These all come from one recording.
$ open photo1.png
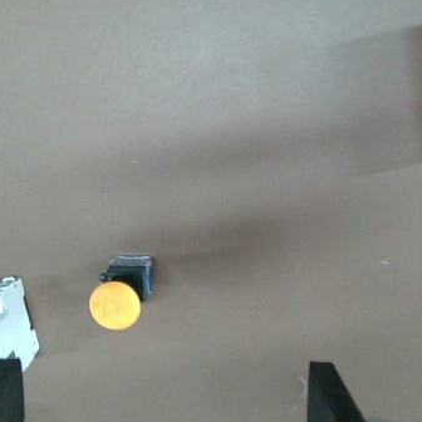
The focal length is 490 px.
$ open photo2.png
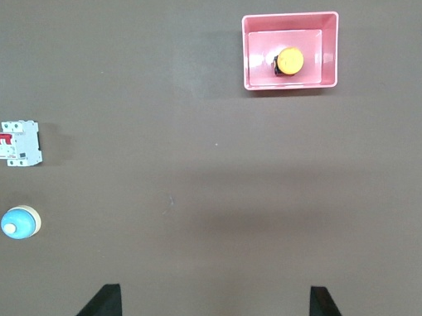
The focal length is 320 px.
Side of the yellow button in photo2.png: right.
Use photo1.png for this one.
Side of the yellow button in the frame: left.
